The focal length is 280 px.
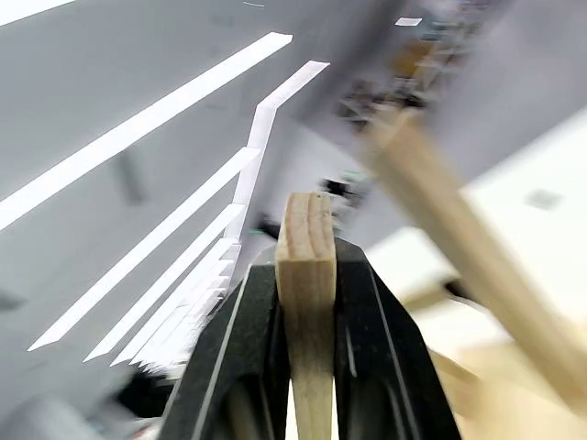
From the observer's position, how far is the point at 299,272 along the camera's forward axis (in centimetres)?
6.2

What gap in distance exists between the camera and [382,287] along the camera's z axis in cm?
6.5

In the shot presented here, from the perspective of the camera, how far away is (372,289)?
64 millimetres

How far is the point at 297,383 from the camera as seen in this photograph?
0.078 meters

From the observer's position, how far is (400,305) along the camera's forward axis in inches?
2.40

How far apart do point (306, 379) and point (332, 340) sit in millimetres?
17

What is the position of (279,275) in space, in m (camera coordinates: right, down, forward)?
(-0.006, 0.010, 0.063)

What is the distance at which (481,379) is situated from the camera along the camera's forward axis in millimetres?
247

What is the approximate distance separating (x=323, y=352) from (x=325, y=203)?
4.0 cm

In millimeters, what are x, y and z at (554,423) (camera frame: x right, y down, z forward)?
(163, 124, 176)

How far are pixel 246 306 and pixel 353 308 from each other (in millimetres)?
24

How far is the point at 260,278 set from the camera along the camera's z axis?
2.74 inches

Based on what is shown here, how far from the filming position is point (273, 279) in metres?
0.070

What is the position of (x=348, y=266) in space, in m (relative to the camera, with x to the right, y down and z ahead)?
(0.011, 0.008, 0.070)

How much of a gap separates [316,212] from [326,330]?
0.101 ft

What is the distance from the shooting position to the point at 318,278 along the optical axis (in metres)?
0.063
